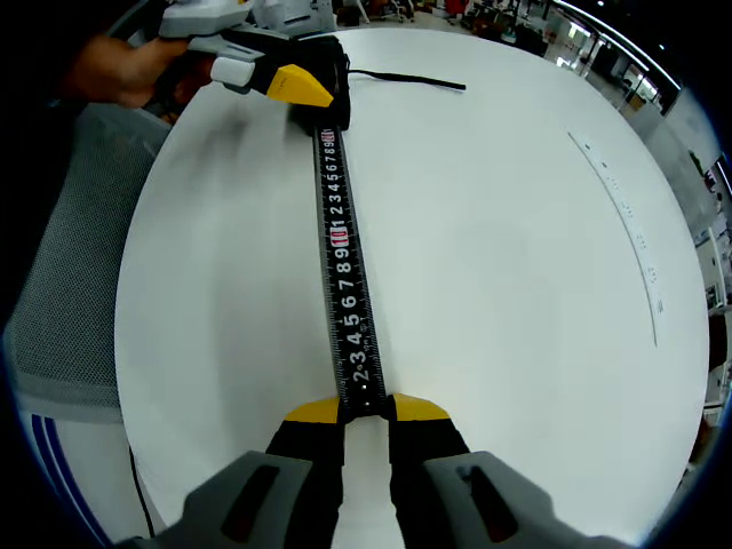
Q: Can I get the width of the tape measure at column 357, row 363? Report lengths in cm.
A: roughly 2.2 centimeters
